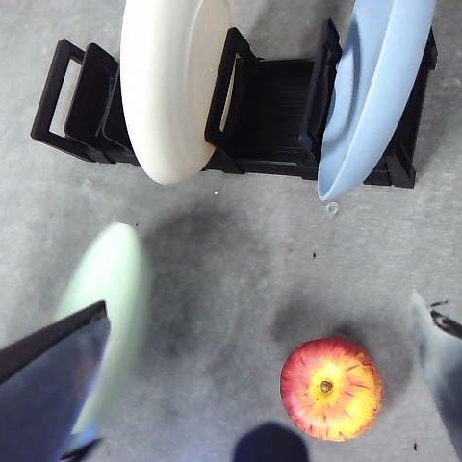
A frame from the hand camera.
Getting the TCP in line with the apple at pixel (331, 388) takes 46 mm to the right and 136 mm down.
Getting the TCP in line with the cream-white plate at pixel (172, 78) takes 59 mm to the left and 62 mm up.
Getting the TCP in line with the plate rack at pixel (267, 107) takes 3 mm to the right and 30 mm up.
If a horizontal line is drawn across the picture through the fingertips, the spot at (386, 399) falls below it.
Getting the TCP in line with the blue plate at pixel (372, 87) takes 53 mm to the right and 61 mm up.
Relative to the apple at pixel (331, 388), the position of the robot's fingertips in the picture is higher.
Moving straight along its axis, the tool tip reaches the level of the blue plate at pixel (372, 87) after 106 mm.
